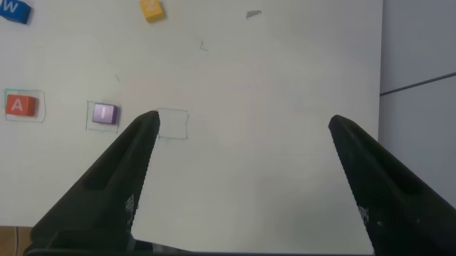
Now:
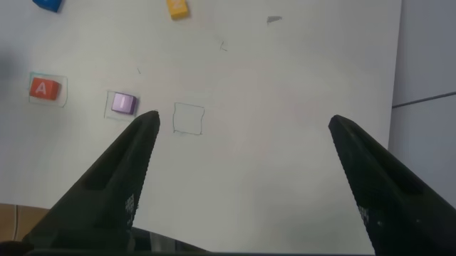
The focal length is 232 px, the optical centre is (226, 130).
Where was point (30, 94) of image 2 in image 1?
[7, 111]
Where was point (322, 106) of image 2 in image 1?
[309, 100]
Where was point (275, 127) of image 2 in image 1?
[262, 125]
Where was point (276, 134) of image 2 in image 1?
[264, 132]
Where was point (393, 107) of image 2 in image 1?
[381, 94]
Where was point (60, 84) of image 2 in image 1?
[37, 99]
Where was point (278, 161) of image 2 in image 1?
[268, 160]
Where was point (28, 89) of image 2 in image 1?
[4, 107]
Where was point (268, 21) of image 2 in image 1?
[248, 16]
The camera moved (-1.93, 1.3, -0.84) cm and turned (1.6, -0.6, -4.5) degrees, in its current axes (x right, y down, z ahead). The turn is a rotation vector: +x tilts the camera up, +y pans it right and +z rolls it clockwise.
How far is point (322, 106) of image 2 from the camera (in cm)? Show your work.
Match in image 1: (309, 100)
Lens distortion: small
Corrected for the turn = (309, 100) rotated by (-1.6, 0.6, 4.5) degrees = (313, 113)
Disparity in x = 313 - 322 = -9 px, too small to triangulate
Depth ≈ 40.7 cm
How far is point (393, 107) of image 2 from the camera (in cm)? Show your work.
Match in image 1: (381, 94)
Lens distortion: small
Corrected for the turn = (381, 94) rotated by (-1.6, 0.6, 4.5) degrees = (386, 113)
Disparity in x = 386 - 393 = -7 px, too small to triangulate
Depth ≈ 43.9 cm
